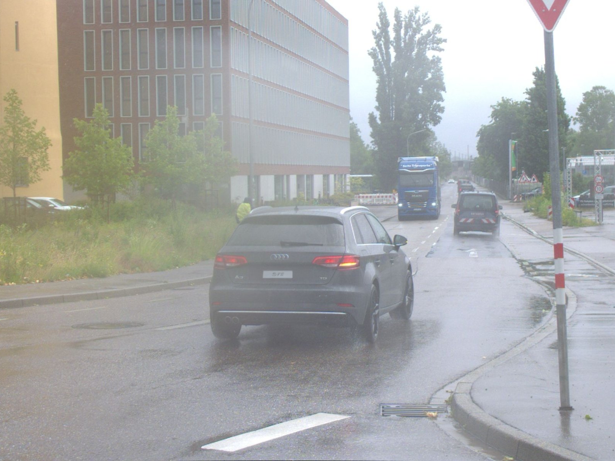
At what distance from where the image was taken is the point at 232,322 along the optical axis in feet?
43.2

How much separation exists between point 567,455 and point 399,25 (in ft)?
10.3

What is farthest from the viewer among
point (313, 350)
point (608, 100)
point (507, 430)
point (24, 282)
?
point (608, 100)

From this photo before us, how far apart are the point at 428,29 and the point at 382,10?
34 cm

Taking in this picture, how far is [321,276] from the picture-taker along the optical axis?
13.0m

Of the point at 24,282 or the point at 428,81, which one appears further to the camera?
the point at 24,282

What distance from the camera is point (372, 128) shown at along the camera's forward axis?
8815 millimetres

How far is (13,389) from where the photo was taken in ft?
33.0

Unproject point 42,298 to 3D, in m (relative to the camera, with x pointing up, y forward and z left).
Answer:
(-1.00, 19.57, 3.96)

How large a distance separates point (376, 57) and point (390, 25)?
227 millimetres

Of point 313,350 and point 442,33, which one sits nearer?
point 442,33

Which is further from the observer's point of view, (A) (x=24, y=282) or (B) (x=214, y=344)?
(A) (x=24, y=282)

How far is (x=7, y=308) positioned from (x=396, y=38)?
10.9 metres

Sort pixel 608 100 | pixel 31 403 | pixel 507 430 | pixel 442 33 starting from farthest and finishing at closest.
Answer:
pixel 608 100, pixel 31 403, pixel 442 33, pixel 507 430

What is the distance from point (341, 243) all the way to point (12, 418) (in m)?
4.92

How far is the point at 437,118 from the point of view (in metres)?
8.75

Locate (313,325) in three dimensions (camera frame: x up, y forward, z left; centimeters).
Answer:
(-93, 1307, -6)

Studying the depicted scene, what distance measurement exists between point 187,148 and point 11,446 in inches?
2331

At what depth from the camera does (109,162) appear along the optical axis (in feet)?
185

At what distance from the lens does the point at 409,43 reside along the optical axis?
28.9 ft

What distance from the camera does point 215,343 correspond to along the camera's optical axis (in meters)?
13.3

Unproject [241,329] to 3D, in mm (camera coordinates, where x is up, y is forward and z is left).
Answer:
(-982, 13108, 661)

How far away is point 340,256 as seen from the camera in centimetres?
1307
